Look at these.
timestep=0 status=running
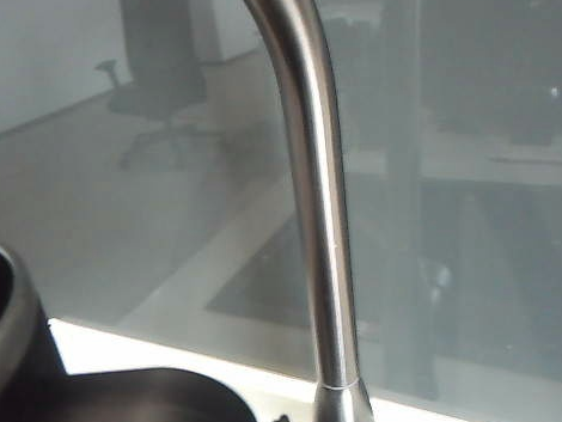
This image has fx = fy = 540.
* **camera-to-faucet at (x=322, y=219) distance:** 25cm
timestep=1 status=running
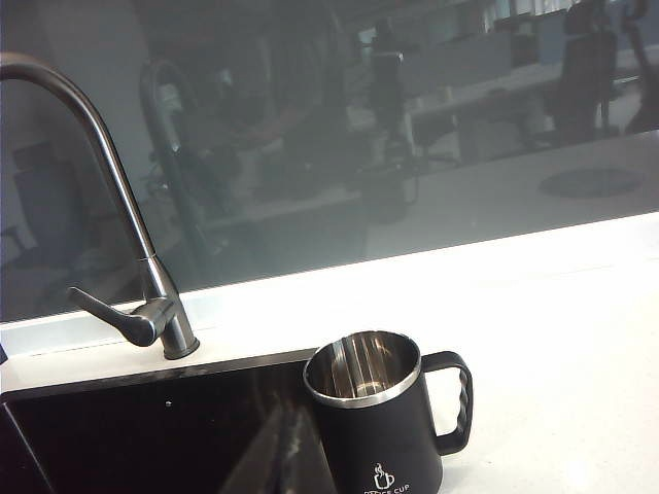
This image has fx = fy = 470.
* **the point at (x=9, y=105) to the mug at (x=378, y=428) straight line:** 63cm
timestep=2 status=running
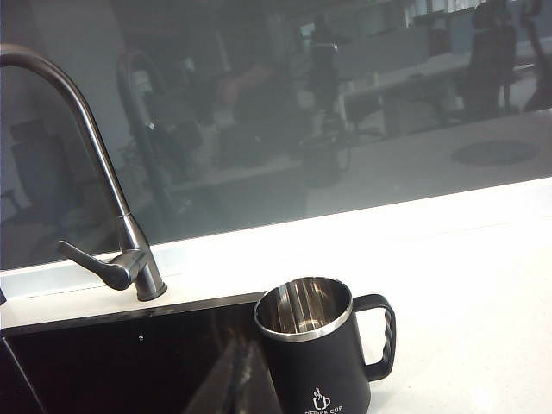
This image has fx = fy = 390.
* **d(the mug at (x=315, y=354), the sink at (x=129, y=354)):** 39cm
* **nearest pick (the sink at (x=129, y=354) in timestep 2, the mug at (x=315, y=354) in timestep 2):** the mug
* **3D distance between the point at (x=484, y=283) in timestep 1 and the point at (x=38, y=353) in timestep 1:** 69cm
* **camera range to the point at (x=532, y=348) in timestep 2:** 37cm
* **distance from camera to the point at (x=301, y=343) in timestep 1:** 59cm
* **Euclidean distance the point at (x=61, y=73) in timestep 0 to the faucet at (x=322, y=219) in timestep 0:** 23cm
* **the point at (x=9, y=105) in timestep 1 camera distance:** 62cm
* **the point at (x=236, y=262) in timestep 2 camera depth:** 68cm
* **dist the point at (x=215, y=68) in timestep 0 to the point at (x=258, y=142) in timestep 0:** 5cm
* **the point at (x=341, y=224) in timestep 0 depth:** 26cm
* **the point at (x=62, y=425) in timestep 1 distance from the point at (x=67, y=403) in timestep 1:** 3cm
